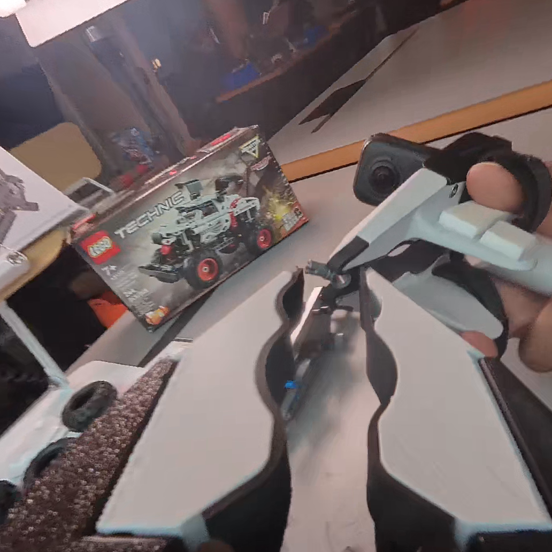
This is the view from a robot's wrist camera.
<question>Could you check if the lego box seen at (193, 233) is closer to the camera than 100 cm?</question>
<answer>Yes</answer>
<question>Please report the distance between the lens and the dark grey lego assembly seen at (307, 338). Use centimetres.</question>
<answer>34.8 cm</answer>
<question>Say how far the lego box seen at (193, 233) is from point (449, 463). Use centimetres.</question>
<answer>52.3 cm</answer>
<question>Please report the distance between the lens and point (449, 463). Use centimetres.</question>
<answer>6.6 cm</answer>
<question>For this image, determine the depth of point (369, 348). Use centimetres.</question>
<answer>11.4 cm</answer>
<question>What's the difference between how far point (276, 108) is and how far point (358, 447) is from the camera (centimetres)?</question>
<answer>311.4 cm</answer>
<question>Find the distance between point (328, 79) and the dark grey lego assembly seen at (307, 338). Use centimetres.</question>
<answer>376.1 cm</answer>
